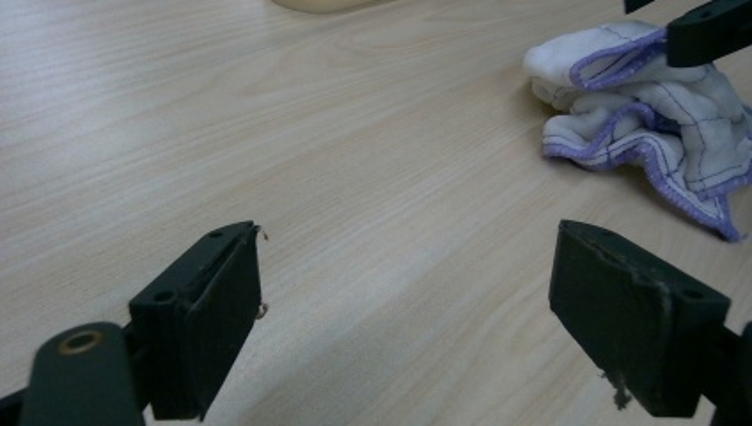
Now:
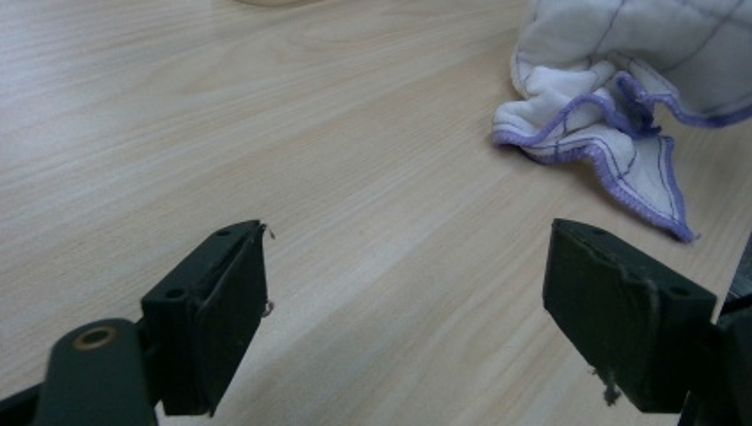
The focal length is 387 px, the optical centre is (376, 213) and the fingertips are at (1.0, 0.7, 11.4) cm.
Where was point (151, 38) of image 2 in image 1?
[213, 44]
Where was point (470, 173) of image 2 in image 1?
[515, 172]
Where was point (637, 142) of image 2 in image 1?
[687, 142]
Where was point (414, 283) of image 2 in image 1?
[462, 276]
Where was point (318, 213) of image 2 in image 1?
[367, 211]
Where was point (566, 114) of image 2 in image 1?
[614, 124]
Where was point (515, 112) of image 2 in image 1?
[566, 125]
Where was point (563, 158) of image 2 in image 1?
[615, 163]
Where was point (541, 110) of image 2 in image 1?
[592, 124]
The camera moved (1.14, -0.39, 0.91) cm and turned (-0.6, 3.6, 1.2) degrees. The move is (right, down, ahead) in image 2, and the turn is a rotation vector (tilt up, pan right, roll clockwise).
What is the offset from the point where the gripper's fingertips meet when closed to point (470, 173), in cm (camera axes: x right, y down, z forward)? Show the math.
Match in image 1: (515, 172)
Lens distortion: small
Corrected for the turn = (515, 172) rotated by (0.6, -3.6, -1.2) degrees = (487, 166)
Disparity in x = 487 - 470 = 17 px
Pixels from centre = 487 - 376 = 111 px
Depth = (focal length × move right - pixels from centre × move ahead) / disparity = (387 × 1.14 - 111 × 0.91) / 17 = (441.18 - 101.01) / 17 = 340.17 / 17 = 20.0 cm
Right of the camera = (x - centre x) × depth / focal length = (470 - 376) × 20.0 / 387 = 4.9 cm
Down from the camera = (y - centre y) × depth / focal length = (173 - 213) × 20.0 / 387 = -2.1 cm
Offset = (right, down, depth) - fingertips = (4.9, -2.1, 20.0) - (1.0, 0.7, 11.4) = (3.9, -2.8, 8.6) cm
Would the fingertips close on that exact spot? no
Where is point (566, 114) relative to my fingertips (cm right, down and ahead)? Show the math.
Match in image 1: (614, 124)
Lens distortion: small, but the parallax is too slight for a reliable depth
Depth ≈ 19.5 cm
Right of the camera = (x - centre x) × depth / focal length = (566 - 376) × 19.5 / 387 = 9.6 cm
Down from the camera = (y - centre y) × depth / focal length = (114 - 213) × 19.5 / 387 = -5.0 cm
Offset = (right, down, depth) - fingertips = (9.6, -5.0, 19.5) - (1.0, 0.7, 11.4) = (8.6, -5.7, 8.1) cm
Would the fingertips close on that exact spot? no
